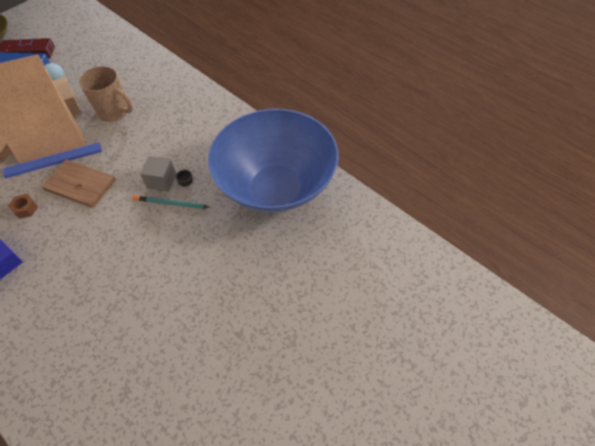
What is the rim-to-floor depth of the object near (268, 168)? 3.4 inches
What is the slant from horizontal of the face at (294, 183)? 0°
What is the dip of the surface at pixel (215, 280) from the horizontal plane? 0°
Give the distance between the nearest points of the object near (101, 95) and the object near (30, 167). 2.5 inches
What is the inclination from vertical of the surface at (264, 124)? 29°
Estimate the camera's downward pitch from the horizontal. 57°
